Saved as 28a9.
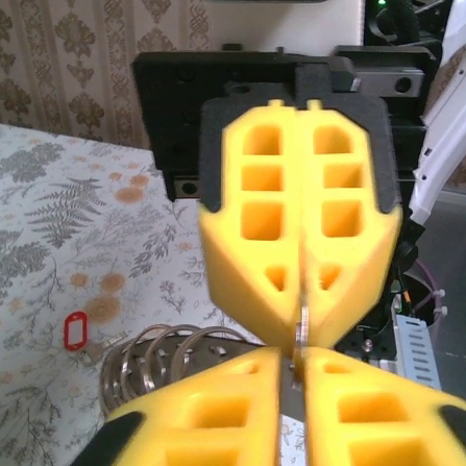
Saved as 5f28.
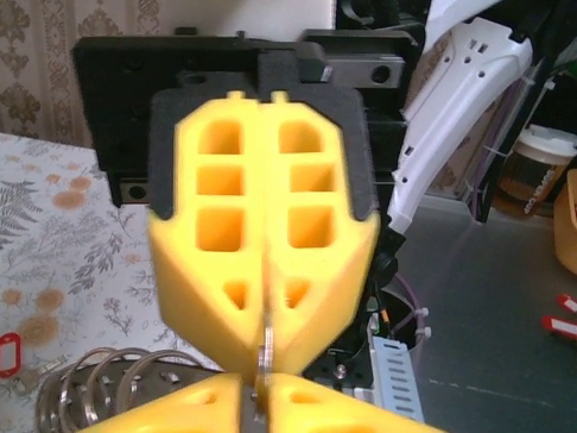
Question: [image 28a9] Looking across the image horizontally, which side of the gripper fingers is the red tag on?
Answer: left

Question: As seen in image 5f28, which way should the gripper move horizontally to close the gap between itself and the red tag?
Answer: left

